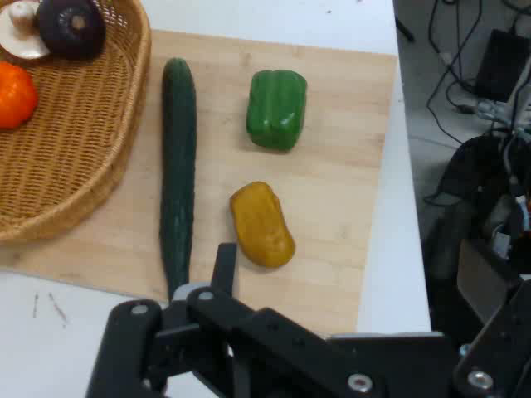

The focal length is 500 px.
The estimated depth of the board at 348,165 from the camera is 23 inches.
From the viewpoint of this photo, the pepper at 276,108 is 21 inches away.
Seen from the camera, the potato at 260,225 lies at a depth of 20 inches.
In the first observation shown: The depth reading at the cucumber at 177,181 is 21 inches.
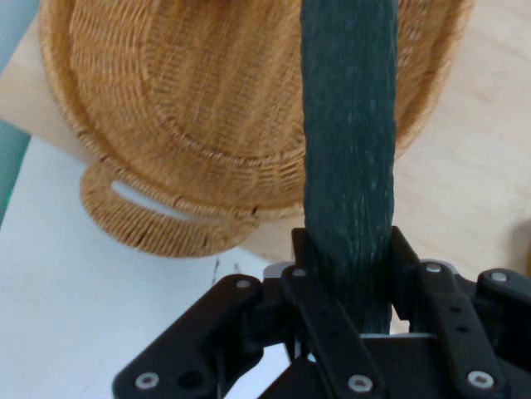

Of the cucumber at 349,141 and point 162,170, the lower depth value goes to the cucumber at 349,141.
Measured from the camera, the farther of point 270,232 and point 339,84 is point 270,232.
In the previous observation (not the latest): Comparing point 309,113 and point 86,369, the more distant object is point 309,113.
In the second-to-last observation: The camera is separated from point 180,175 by 21 inches.
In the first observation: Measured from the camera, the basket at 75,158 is 24 inches away.
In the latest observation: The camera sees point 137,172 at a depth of 14 inches.
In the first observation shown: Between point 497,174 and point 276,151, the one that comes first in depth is point 276,151.
